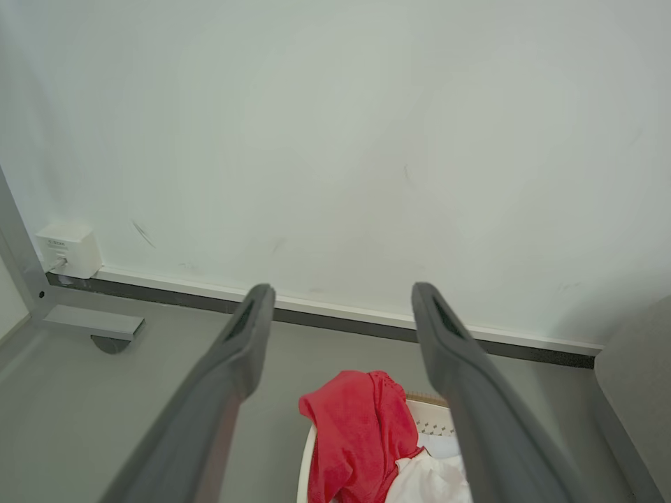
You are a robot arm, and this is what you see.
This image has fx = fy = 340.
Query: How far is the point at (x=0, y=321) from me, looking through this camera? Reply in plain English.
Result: The point at (x=0, y=321) sits 522 millimeters from the camera.
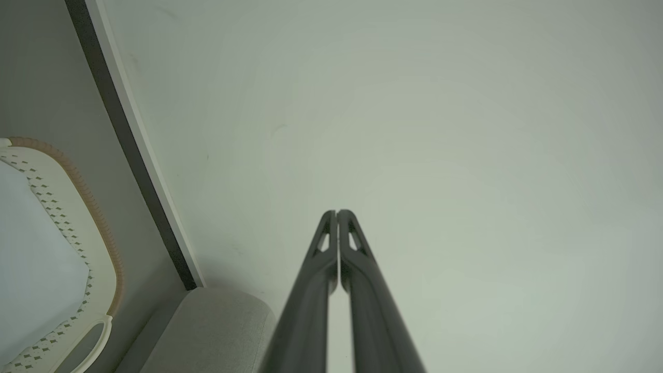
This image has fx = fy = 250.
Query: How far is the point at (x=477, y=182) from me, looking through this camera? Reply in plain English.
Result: The point at (x=477, y=182) sits 602 millimeters from the camera.
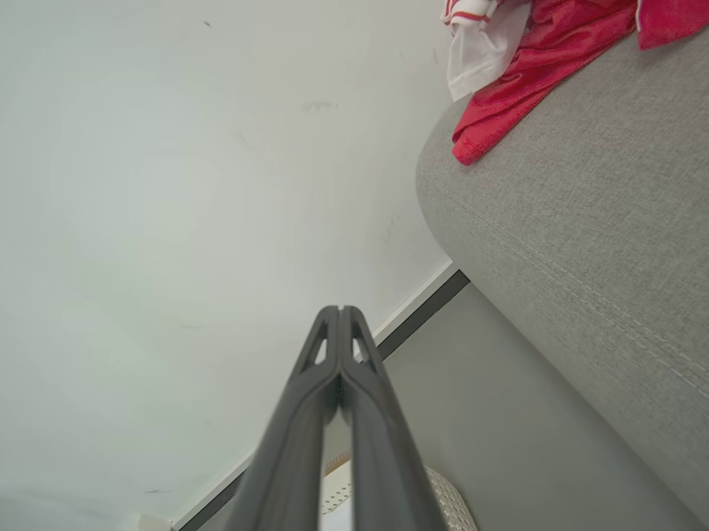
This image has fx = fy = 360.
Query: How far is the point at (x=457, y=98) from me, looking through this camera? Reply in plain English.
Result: The point at (x=457, y=98) sits 332 millimeters from the camera.
